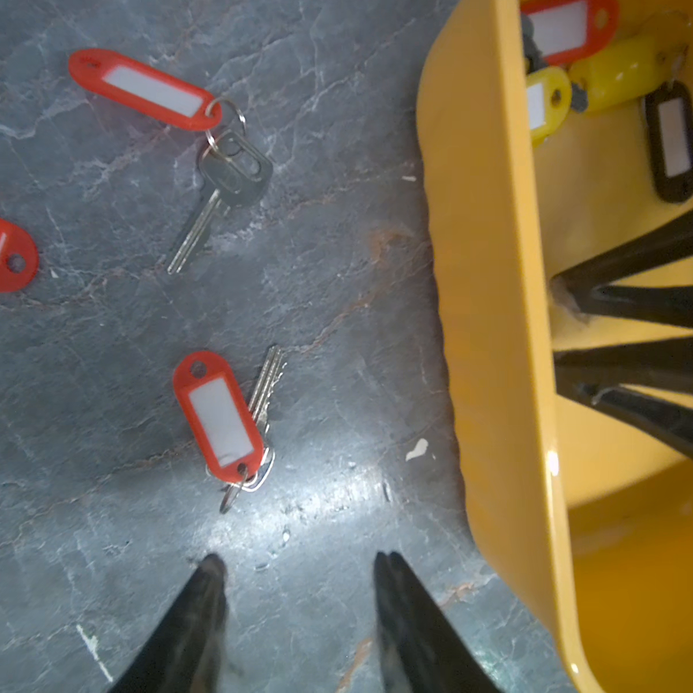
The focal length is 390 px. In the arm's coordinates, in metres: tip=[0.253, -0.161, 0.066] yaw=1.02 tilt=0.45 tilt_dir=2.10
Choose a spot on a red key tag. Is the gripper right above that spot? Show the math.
Red key tag: at (209, 395)
Going straight down, the gripper lands at: (266, 474)
Error right in the image: about -0.021 m
Error up in the image: about 0.030 m
Image right, in the arm's axes = (cos(yaw), sin(yaw)) = (cos(1.02), sin(1.02)) = (0.523, 0.852)
Image up, in the arm's axes = (-sin(yaw), cos(yaw)) = (-0.852, 0.523)
Move = error right * image right + error up * image up = -0.021 * (0.523, 0.852) + 0.030 * (-0.852, 0.523) = (-0.037, -0.002) m
New position = tip + move = (0.253, -0.161) + (-0.037, -0.002) = (0.216, -0.163) m
Length of the move = sqrt((-0.037)^2 + (-0.002)^2) = 0.037 m
Lined up (within 0.02 m)? 0.037 >= 0.02, so no
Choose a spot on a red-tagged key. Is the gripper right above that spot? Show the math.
Red-tagged key: at (109, 73)
Going straight down, the gripper lands at: (266, 474)
Error right in the image: about -0.051 m
Error up in the image: about 0.132 m
Image right, in the arm's axes = (cos(yaw), sin(yaw)) = (cos(1.02), sin(1.02)) = (0.523, 0.852)
Image up, in the arm's axes = (-sin(yaw), cos(yaw)) = (-0.852, 0.523)
Move = error right * image right + error up * image up = -0.051 * (0.523, 0.852) + 0.132 * (-0.852, 0.523) = (-0.139, 0.026) m
New position = tip + move = (0.253, -0.161) + (-0.139, 0.026) = (0.114, -0.135) m
Length of the move = sqrt((-0.139)^2 + 0.026^2) = 0.141 m
Lined up (within 0.02 m)? 0.141 >= 0.02, so no
